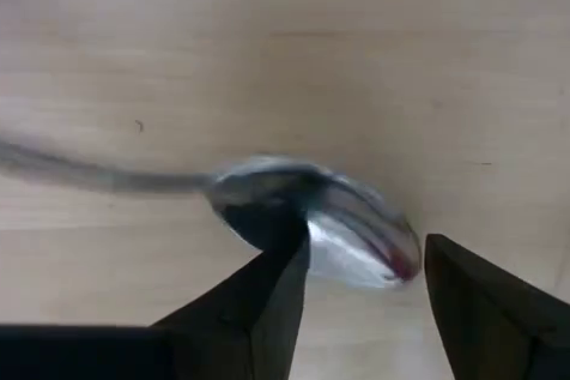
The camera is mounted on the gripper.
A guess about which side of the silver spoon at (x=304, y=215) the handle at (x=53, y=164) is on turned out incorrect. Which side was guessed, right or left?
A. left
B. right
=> B.
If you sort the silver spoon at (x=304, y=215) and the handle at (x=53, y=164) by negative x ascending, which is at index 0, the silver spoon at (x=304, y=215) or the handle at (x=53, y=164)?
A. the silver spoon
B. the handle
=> A.
